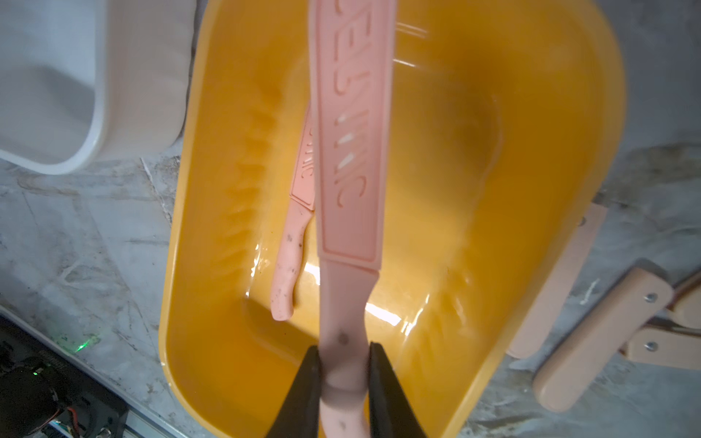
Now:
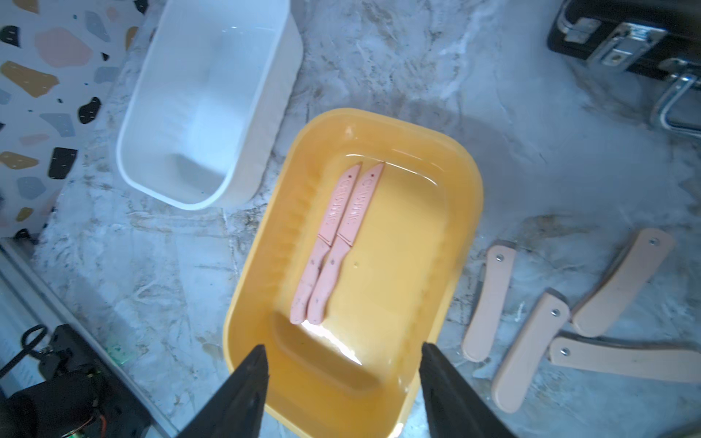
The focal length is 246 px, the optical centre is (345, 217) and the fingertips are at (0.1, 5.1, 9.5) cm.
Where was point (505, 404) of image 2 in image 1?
[551, 404]
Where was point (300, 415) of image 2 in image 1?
out of view
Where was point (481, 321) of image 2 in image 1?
[540, 310]
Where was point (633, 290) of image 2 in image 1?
out of view
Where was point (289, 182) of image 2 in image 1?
[217, 111]
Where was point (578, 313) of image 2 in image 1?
[685, 298]
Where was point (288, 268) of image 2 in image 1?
[254, 242]
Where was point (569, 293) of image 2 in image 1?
[673, 266]
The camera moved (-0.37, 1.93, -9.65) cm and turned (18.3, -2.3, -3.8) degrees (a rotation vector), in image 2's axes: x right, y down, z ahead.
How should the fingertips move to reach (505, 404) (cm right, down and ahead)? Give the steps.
Same point in image 1: (551, 404)
Lens distortion: small
With the camera's turn undone = (551, 404) rotated by (-18.3, 2.3, 3.8) degrees = (642, 615)
Parallax in y = 615 - 404 = 211 px
Pixels from centre = 615 - 217 = 398 px
Depth = (focal length * move down - pixels from centre * move ahead) / parallax = (246 * 1.93 - 398 * (-9.65)) / 211 = (474.78 - (-3840.7)) / 211 = 4315.48 / 211 = 20.5 cm
Right of the camera ~ 13.4 cm
Down from the camera ~ 14.6 cm
From the fingertips = (right, down, depth) - fingertips = (13.4, 14.6, 20.5) - (0.1, 5.1, 9.5) = (13.3, 9.5, 11.0) cm
Between the fingers? no
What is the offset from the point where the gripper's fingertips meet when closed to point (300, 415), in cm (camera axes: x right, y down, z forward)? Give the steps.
Same point in image 1: out of view, so can't triangulate
Depth by eye ~ 19.3 cm
Right of the camera ~ -3.6 cm
Down from the camera ~ 14.5 cm
From the fingertips = (right, down, depth) - fingertips = (-3.6, 14.5, 19.3) - (0.1, 5.1, 9.5) = (-3.7, 9.4, 9.8) cm
Between the fingers? no
